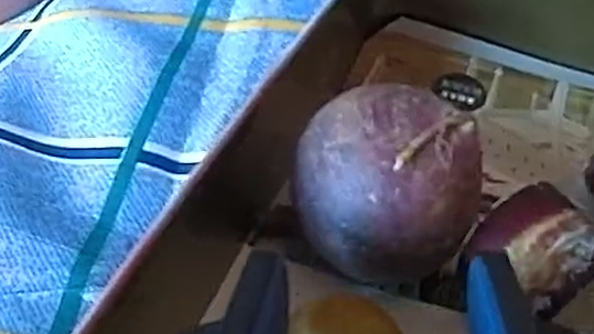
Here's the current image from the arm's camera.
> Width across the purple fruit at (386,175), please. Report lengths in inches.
Best guess: 1.7 in.
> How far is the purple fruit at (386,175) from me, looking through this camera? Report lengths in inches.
It's 5.6 in away.
